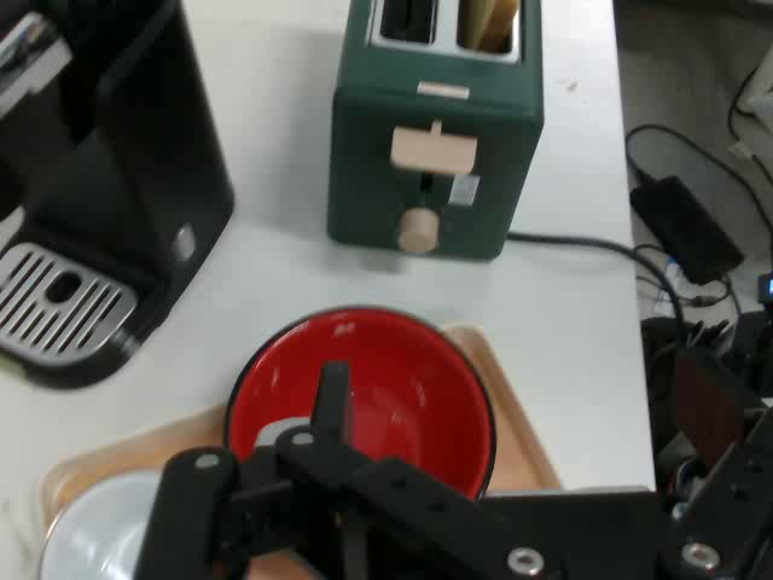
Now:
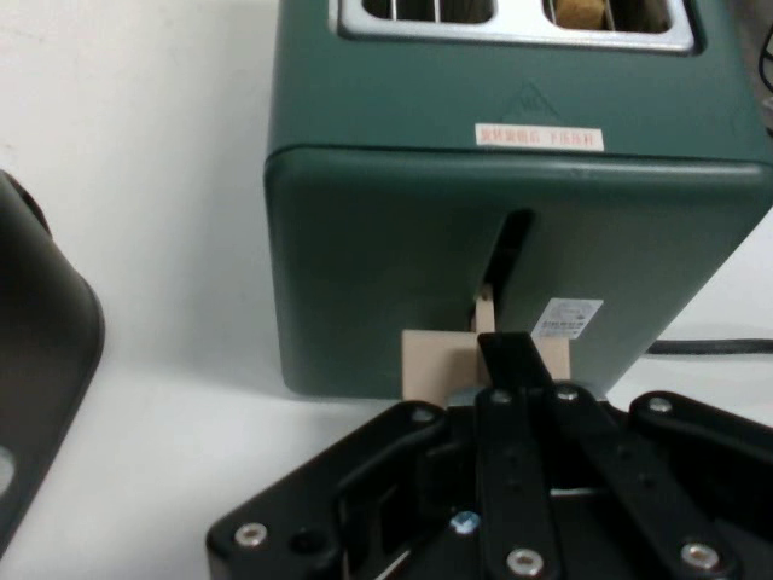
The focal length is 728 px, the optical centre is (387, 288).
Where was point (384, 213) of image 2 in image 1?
[379, 117]
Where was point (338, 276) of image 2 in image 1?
[359, 152]
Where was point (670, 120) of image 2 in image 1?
[500, 88]
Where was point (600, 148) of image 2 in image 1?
[467, 96]
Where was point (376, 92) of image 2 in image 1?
[380, 68]
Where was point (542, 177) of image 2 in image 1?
[443, 105]
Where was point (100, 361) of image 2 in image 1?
[230, 218]
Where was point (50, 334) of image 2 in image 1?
[215, 188]
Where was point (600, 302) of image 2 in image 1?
[478, 178]
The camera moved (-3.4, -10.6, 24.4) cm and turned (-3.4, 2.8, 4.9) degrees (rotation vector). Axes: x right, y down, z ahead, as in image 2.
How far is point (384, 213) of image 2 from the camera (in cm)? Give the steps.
Same point in image 1: (379, 117)
Lens distortion: small
Corrected for the turn = (379, 117) rotated by (3.4, -2.8, -4.9) degrees = (326, 73)
Shift in y = 73 - 213 = -140 px
Pixels from centre = 73 - 288 = -215 px
Depth = (focal length * move down - pixels from centre * move ahead) / shift = (728 * (-10.6) - (-215) * 24.4) / (-140) = (-7716.8 - (-5246)) / (-140) = -2470.8 / (-140) = 17.6 cm
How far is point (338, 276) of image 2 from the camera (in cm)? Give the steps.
Same point in image 1: (359, 152)
Lens distortion: small
Corrected for the turn = (359, 152) rotated by (3.4, -2.8, -4.9) degrees = (309, 111)
Shift in y = 111 - 276 = -165 px
Pixels from centre = 111 - 288 = -177 px
Depth = (focal length * move down - pixels from centre * move ahead) / shift = (728 * (-10.6) - (-177) * 24.4) / (-165) = (-7716.8 - (-4318.8)) / (-165) = -3398 / (-165) = 20.6 cm
